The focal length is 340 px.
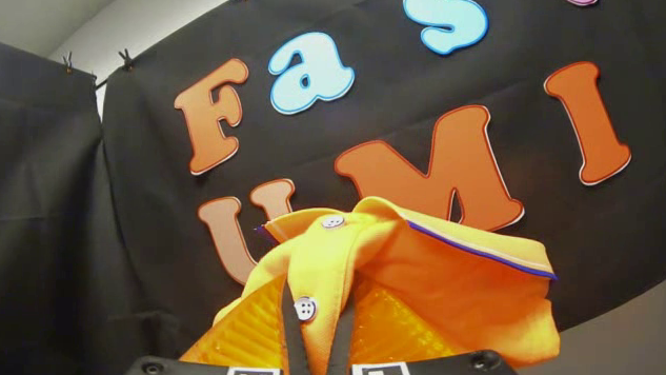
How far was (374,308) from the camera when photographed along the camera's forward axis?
4.73 inches

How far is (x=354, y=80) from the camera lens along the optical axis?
553mm

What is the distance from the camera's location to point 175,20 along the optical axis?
0.945m

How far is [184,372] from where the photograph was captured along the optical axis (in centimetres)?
7.2

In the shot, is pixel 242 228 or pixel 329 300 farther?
pixel 242 228

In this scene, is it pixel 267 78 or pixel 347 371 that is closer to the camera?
pixel 347 371

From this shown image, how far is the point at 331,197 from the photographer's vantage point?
1.857ft

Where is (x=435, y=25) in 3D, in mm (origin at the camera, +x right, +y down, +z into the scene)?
(175, -300, 495)

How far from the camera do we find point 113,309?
0.644 m

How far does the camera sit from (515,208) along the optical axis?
45.7 cm

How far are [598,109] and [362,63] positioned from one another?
1.332 ft

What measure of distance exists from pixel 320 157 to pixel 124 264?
1.872 ft

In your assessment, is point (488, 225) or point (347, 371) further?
point (488, 225)

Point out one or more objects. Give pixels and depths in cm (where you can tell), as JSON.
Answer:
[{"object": "orange-yellow polo shirt", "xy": [371, 272], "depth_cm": 14.7}, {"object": "collar", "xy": [479, 245]}]

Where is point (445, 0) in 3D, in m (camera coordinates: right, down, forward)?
(0.199, -0.355, 0.483)

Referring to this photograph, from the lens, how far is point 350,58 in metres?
0.555

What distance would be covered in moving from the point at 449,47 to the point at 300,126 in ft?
0.978

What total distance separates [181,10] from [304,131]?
32.27 inches
